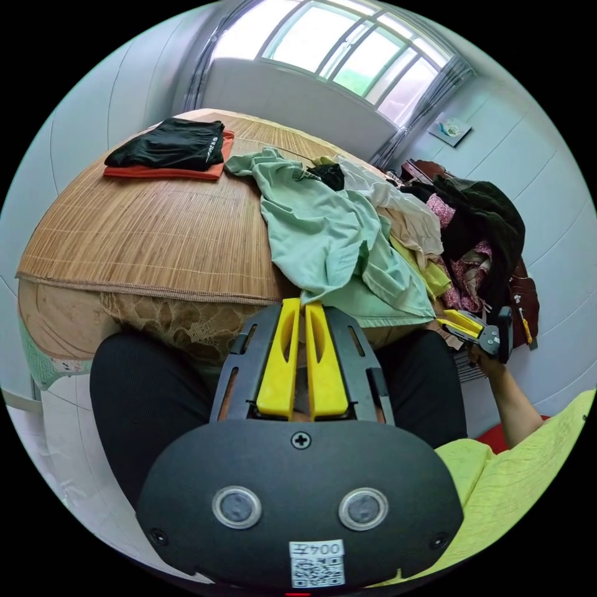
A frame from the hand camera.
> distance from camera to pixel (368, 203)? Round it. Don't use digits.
fifty-one centimetres
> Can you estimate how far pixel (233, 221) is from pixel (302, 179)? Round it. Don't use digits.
thirty centimetres
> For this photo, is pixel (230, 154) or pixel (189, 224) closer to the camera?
pixel (189, 224)
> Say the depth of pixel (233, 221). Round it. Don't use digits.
thirty-one centimetres
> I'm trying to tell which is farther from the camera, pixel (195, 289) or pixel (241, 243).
pixel (241, 243)
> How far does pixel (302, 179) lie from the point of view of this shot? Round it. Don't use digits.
forty-six centimetres
